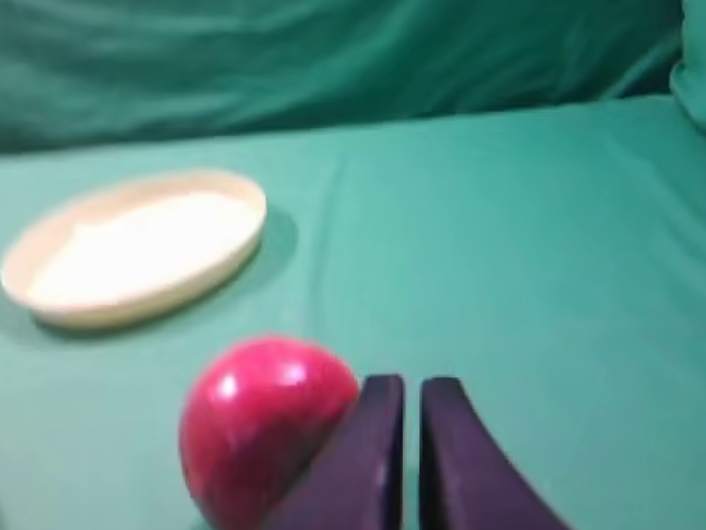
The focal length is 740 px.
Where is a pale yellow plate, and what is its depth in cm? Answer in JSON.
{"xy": [144, 246], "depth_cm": 56.7}
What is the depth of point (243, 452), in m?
0.28
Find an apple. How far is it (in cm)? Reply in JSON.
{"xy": [272, 399], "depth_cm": 28.1}
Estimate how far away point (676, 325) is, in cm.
40.4
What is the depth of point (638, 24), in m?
0.71
